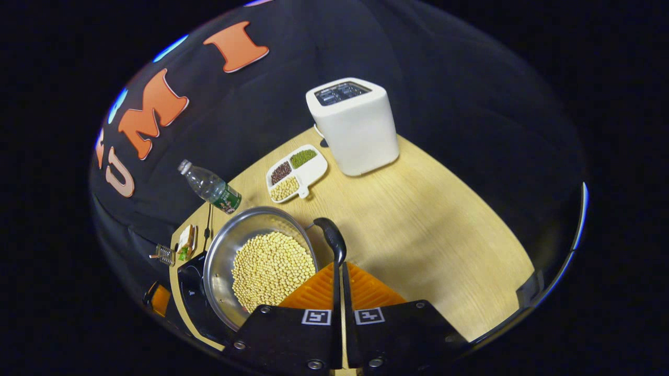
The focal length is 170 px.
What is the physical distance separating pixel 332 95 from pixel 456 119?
52.3cm

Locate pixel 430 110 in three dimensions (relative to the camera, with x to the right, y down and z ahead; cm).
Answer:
(40.5, -39.0, 54.7)

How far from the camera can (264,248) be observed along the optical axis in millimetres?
287

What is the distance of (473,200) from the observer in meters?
0.198

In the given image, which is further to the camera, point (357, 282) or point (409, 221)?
point (409, 221)

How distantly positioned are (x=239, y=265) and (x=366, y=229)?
0.277 meters

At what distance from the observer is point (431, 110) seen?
1.774 ft

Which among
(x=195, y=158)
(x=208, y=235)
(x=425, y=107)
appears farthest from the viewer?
(x=425, y=107)

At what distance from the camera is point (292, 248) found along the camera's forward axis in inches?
10.34

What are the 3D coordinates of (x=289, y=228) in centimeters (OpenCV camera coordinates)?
(-7.8, 7.2, 27.4)

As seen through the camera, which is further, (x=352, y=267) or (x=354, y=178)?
(x=354, y=178)

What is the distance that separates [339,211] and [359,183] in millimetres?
73

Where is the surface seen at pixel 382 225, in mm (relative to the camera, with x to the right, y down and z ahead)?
(72, 58, 242)

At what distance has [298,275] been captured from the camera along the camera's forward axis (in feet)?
0.740

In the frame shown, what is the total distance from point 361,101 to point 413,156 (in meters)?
0.167

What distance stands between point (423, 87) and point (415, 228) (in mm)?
661

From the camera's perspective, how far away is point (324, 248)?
9.91 inches

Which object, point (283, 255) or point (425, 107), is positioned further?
point (425, 107)

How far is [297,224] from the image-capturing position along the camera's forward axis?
0.725 feet

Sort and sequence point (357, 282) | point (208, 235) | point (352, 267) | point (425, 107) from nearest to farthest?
point (357, 282)
point (352, 267)
point (208, 235)
point (425, 107)

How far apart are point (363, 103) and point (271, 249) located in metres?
0.316

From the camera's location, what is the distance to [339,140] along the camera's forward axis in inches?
9.93

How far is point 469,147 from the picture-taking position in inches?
19.03
